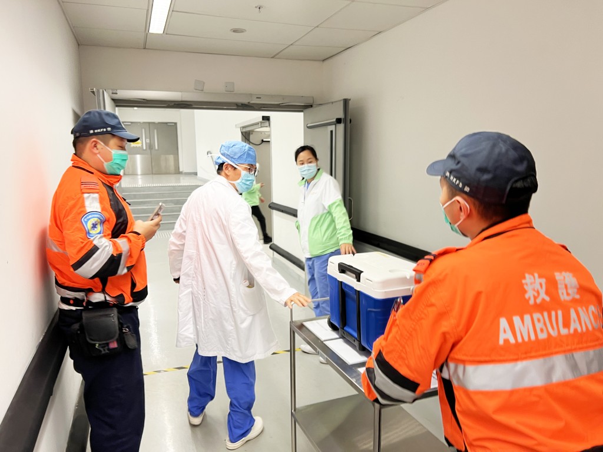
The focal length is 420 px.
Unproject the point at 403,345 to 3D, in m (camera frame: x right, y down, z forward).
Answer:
(0.25, 0.29, 1.04)

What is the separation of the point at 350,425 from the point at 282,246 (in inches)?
167

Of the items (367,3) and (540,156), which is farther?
(367,3)

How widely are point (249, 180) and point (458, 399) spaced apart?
5.47 feet

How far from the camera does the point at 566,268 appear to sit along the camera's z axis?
100cm

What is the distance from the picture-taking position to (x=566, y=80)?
2033 mm

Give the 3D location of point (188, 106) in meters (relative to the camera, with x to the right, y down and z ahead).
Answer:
(-1.09, -1.15, 4.07)

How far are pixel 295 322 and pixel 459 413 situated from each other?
1.02 m

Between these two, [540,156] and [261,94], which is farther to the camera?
[261,94]

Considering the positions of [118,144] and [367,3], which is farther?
[367,3]

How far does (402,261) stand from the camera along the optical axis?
5.58 ft

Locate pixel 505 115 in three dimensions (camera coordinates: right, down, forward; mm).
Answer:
(1148, -621, 2381)

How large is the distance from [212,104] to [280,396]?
2.75 m

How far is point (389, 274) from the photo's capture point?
1.51 meters

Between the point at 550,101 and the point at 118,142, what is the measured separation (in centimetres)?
210

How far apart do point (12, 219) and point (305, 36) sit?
2.75 metres

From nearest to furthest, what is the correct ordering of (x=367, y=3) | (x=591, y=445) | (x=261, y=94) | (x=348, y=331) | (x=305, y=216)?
(x=591, y=445), (x=348, y=331), (x=367, y=3), (x=305, y=216), (x=261, y=94)

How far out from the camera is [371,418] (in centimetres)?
209

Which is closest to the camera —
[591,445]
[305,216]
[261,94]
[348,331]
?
[591,445]

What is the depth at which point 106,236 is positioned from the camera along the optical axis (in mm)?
1692

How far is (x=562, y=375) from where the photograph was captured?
0.93 meters

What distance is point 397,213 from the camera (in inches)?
134

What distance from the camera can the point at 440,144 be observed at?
2920mm
